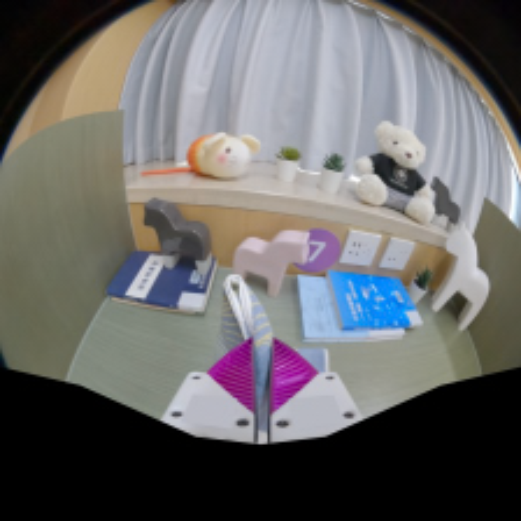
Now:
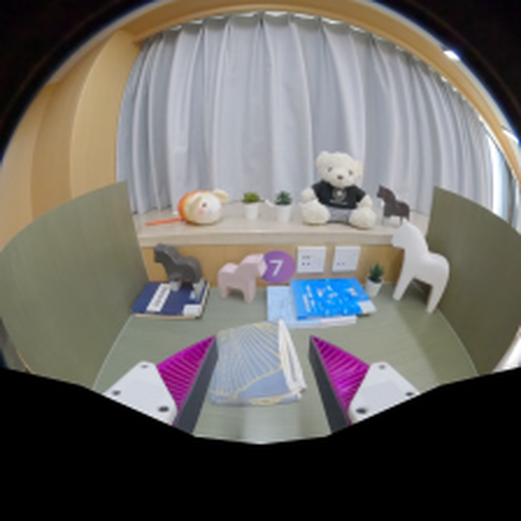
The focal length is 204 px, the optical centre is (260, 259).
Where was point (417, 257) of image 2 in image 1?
[467, 268]
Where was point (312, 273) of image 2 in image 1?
[357, 265]
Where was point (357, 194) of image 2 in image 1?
[417, 180]
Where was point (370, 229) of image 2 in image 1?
[425, 224]
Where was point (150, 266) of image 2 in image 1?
[138, 229]
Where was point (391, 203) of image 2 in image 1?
[445, 201]
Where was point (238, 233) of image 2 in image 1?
[273, 196]
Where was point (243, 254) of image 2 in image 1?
[275, 228]
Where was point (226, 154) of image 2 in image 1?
[254, 105]
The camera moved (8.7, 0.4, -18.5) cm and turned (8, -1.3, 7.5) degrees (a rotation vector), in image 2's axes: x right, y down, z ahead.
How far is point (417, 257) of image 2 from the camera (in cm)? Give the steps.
Match in image 1: (467, 268)
Lens distortion: too large to triangulate
Depth ≈ 48.1 cm
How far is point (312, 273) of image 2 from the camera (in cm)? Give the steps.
Match in image 1: (357, 265)
Lens distortion: too large to triangulate
Depth ≈ 64.2 cm
